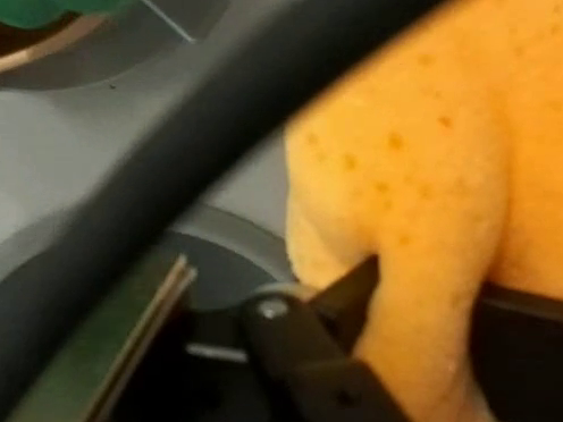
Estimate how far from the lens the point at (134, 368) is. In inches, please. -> I'd estimate 4.4 inches.
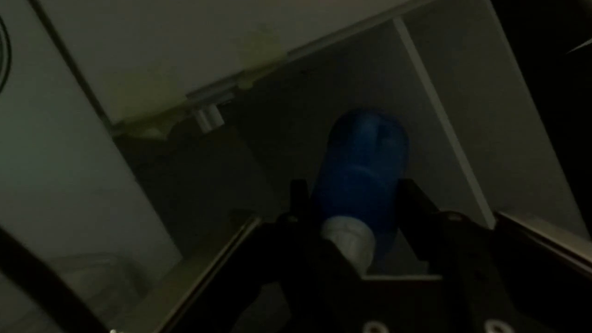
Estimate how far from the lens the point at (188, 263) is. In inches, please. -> I'd estimate 4.1 inches.
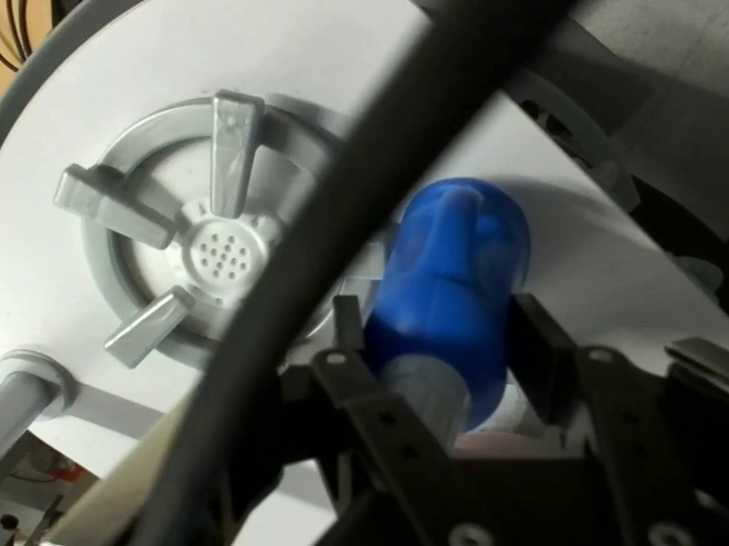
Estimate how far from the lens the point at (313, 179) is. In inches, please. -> I'd estimate 8.8 inches.
